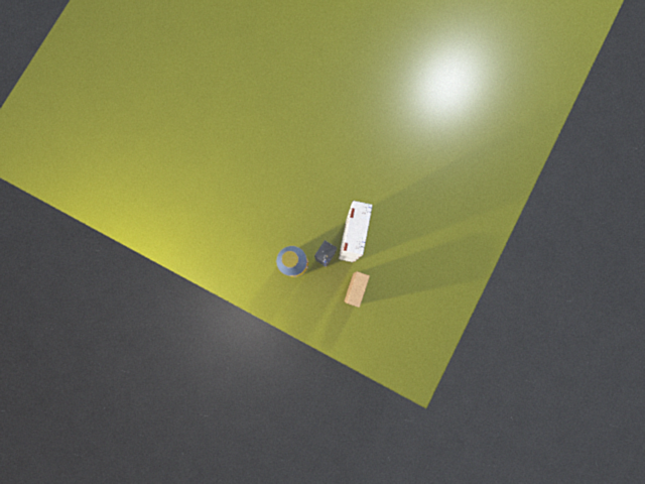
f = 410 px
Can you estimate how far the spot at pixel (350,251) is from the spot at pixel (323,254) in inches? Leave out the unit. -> 3.5
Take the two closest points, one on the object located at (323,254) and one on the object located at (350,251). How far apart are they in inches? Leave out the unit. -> 0.4
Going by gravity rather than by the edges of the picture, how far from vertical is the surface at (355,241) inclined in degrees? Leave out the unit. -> 90
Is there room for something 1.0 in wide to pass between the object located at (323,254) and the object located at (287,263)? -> No
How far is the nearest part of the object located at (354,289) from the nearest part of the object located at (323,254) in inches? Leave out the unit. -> 2.2
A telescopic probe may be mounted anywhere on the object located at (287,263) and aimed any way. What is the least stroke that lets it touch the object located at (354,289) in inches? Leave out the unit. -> 3.8
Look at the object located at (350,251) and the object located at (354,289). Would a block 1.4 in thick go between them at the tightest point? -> No
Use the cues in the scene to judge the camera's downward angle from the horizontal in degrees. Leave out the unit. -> 84
